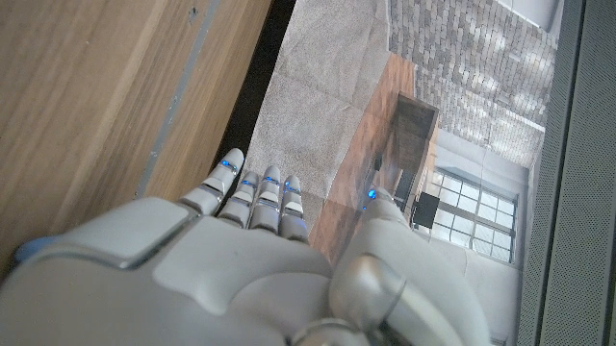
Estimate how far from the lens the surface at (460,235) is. 54.9 centimeters
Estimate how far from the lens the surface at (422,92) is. 55.5 centimeters
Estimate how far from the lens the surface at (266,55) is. 50.8 centimeters
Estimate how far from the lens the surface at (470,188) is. 56.4 centimeters
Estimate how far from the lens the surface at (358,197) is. 50.2 centimeters
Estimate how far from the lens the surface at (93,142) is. 15.7 centimeters
